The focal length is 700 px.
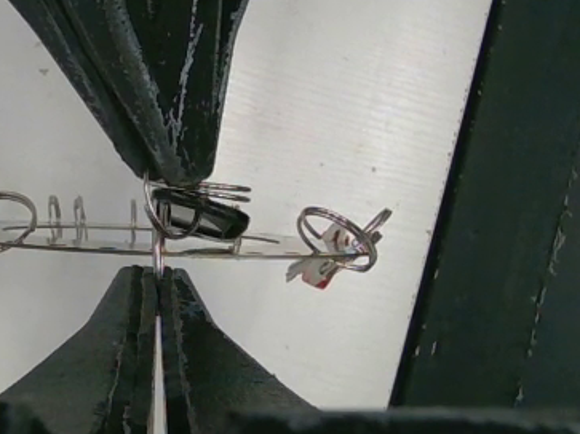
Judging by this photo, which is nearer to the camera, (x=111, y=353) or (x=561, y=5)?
(x=111, y=353)

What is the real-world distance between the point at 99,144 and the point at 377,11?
0.565 ft

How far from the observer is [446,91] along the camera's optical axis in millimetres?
408

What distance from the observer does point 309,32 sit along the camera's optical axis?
393mm

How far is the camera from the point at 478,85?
41.4 centimetres

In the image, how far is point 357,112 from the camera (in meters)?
0.40

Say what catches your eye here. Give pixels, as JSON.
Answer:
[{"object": "black-headed key", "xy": [195, 214]}, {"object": "red-headed key", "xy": [312, 273]}]

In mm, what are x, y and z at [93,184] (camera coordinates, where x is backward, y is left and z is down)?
(-374, 109, -18)

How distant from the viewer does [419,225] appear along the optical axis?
0.41 metres

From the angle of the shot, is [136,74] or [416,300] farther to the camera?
[416,300]

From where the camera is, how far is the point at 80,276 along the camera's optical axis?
0.37m

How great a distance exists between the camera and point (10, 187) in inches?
14.38

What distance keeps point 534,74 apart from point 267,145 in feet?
0.51

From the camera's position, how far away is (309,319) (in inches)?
15.72

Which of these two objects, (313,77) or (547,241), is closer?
(313,77)

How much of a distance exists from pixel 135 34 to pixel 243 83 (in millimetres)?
279

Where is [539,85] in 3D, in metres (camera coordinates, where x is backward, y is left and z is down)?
(-0.419, -0.138, -0.075)

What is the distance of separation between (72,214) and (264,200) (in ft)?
0.35
